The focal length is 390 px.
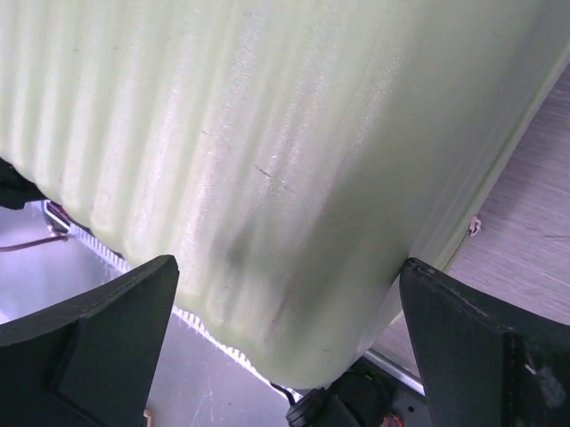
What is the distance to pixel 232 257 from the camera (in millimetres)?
166

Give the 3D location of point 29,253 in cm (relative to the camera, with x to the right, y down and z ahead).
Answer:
(-52.4, 8.3, 79.5)

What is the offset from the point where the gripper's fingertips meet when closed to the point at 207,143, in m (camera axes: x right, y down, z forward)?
(-0.034, -0.050, 0.018)

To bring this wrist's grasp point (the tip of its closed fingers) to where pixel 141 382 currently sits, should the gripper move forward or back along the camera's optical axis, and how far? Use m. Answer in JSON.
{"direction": "back", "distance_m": 0.031}

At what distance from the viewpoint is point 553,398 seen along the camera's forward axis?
62 millimetres

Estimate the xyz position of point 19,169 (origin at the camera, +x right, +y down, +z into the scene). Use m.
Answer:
(-0.172, -0.029, 0.252)

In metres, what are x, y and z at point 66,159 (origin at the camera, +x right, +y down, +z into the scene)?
(-0.125, -0.031, 0.222)

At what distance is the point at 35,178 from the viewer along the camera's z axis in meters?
0.242

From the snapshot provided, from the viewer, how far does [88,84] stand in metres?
0.205

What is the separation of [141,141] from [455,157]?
14.3 cm

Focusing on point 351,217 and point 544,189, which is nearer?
point 351,217

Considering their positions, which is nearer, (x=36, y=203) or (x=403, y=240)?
(x=403, y=240)

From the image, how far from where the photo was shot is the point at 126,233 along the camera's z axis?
0.670 ft

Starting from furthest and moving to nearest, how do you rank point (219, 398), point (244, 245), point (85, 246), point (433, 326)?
1. point (85, 246)
2. point (219, 398)
3. point (244, 245)
4. point (433, 326)

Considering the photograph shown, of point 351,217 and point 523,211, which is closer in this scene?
point 351,217

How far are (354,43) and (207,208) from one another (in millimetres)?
91

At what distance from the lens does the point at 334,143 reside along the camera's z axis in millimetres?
132

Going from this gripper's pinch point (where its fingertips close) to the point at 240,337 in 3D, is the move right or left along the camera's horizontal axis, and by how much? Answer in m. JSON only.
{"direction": "left", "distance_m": 0.020}

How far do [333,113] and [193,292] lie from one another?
4.20 inches

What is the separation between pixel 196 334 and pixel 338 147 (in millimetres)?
495

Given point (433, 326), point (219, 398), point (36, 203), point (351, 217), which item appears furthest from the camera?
point (36, 203)

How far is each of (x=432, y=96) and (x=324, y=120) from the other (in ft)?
0.116

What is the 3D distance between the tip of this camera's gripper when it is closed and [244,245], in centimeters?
2.2

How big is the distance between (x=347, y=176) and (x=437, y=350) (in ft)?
0.201

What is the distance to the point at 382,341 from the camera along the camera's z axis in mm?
406

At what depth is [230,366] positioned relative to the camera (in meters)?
0.533

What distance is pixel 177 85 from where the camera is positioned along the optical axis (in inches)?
6.85
